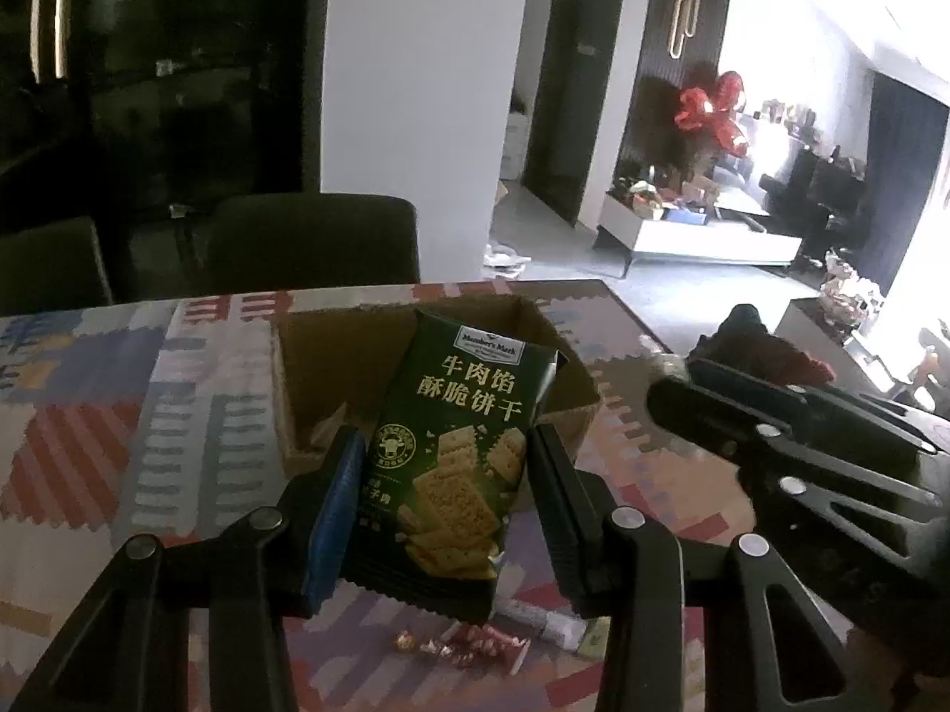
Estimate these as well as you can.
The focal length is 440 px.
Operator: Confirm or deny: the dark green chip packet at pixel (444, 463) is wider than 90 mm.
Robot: No
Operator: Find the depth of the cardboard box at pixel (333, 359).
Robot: About 15 in
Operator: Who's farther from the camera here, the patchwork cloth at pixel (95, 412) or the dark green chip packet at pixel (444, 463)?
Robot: The patchwork cloth
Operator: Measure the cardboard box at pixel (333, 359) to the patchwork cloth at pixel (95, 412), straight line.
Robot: About 13 in
